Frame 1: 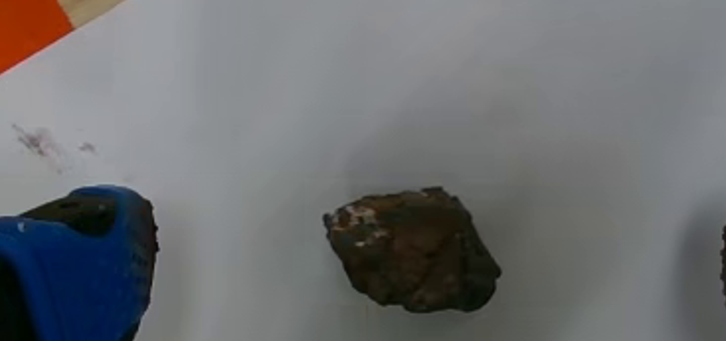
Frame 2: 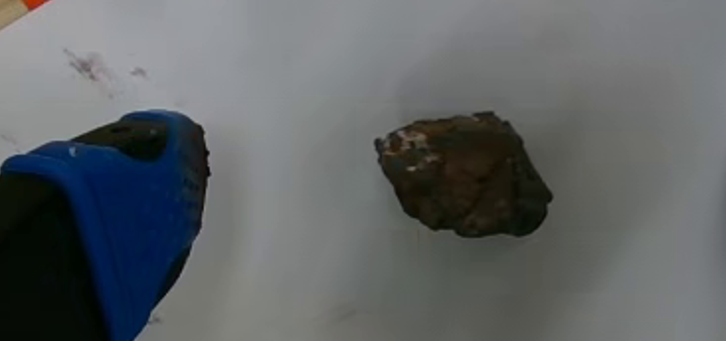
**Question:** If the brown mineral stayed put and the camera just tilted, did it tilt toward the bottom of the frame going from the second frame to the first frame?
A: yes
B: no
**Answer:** B

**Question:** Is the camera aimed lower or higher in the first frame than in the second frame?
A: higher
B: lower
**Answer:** A

